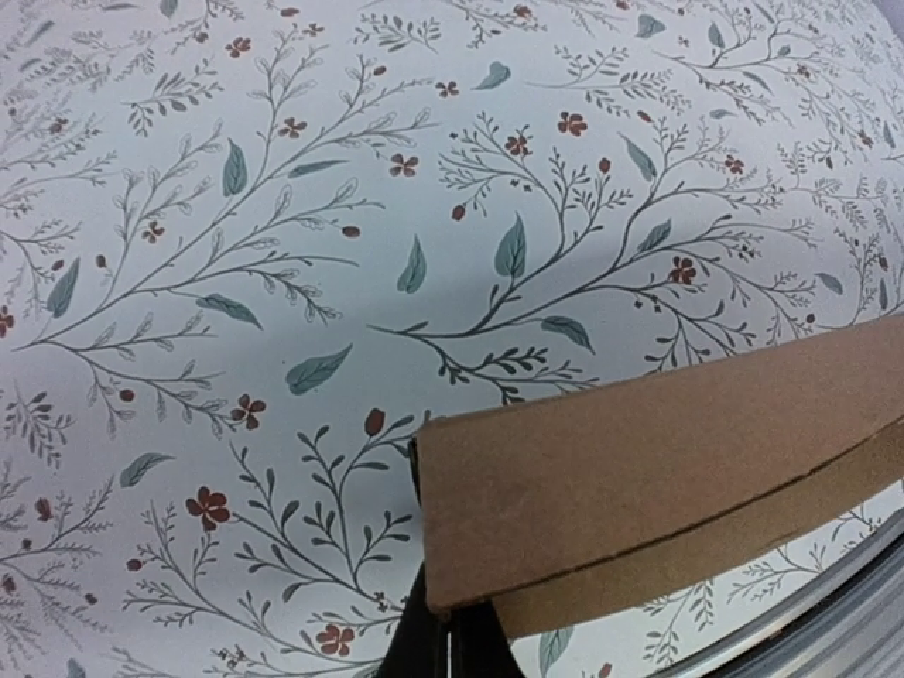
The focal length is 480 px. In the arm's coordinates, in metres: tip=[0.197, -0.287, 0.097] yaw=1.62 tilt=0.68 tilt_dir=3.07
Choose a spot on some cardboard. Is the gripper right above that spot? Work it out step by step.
Cardboard: at (575, 507)
Going straight down, the gripper lands at: (426, 517)
Gap right in the image ≈ 0.020 m
Gap up in the image ≈ 0.018 m
Image right, in the arm's axes = (cos(yaw), sin(yaw)) = (cos(1.62), sin(1.62)) = (-0.049, 0.999)
Image up, in the arm's axes = (-sin(yaw), cos(yaw)) = (-0.999, -0.049)
Move = gap right × image right + gap up × image up = 0.020 × (-0.049, 0.999) + 0.018 × (-0.999, -0.049) = (-0.019, 0.019) m
New position = tip + move = (0.197, -0.287) + (-0.019, 0.019) = (0.178, -0.268) m
Length of the move = √((-0.019)² + 0.019²) = 0.027 m
Lined up (within 0.02 m)? 0.027 ≥ 0.02, so no
